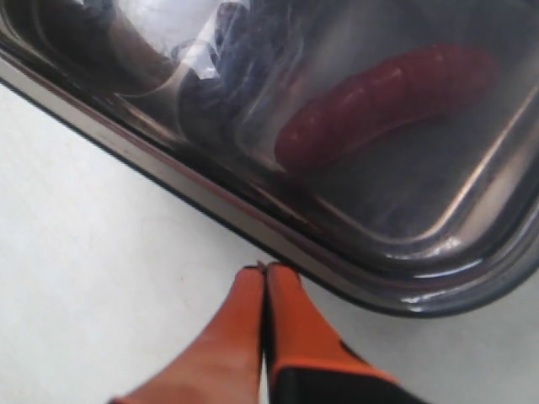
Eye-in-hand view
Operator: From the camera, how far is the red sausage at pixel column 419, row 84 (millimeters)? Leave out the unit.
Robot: 170
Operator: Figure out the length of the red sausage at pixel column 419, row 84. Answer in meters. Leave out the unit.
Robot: 0.101
